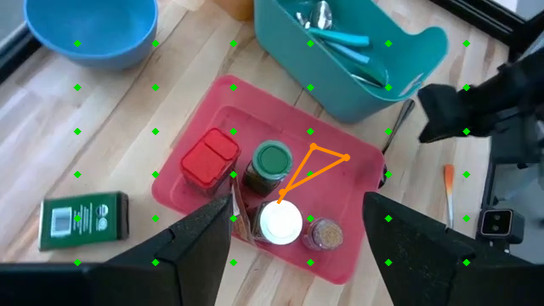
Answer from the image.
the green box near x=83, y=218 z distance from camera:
311 millimeters.
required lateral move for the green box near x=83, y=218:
Left.
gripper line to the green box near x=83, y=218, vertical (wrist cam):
Down by 119 millimeters.
